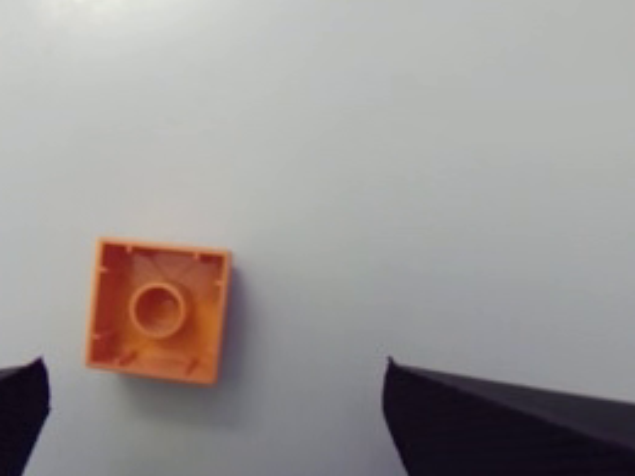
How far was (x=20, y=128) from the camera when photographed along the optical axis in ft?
0.47

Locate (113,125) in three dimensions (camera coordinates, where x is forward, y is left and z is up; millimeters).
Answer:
(147, 57, 32)

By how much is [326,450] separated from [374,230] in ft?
0.20

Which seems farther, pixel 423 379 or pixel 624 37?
pixel 624 37

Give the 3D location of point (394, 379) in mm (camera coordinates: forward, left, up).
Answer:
(110, -16, -29)

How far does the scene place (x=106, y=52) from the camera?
0.485 ft

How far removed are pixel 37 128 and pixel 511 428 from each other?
0.14 metres

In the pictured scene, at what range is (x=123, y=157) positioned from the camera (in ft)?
0.48

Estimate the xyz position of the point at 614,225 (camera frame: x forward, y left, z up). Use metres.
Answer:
(0.162, -0.097, 0.004)

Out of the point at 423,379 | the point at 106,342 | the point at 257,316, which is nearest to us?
the point at 423,379

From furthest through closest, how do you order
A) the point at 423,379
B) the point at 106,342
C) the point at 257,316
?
1. the point at 257,316
2. the point at 106,342
3. the point at 423,379

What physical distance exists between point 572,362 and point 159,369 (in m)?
0.12

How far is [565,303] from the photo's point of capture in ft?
0.52

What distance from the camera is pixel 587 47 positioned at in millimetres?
165

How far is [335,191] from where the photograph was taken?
0.15m

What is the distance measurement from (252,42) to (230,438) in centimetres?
11.2

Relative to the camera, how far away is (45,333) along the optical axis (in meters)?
0.14

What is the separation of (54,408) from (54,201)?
60 millimetres

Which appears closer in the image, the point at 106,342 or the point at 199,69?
the point at 106,342

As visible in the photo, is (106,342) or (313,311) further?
(313,311)

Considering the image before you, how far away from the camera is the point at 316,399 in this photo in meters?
0.15

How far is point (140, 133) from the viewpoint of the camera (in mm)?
147
